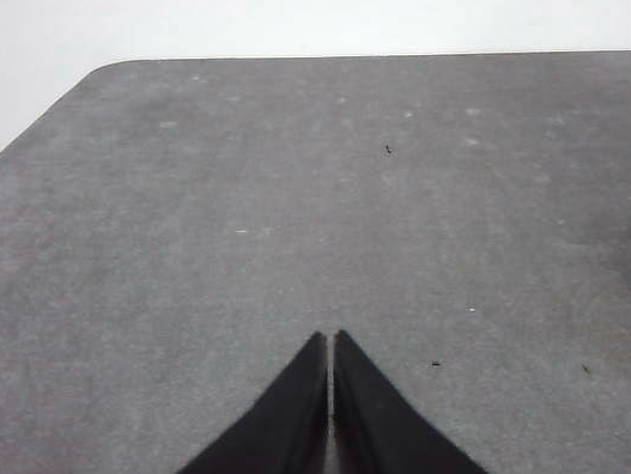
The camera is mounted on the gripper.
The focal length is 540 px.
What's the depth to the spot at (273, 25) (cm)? Somewhere near 66.9 cm.
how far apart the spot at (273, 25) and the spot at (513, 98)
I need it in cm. That's roughly 30.4 cm.
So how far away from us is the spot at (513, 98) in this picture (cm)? Looks like 56.0 cm.
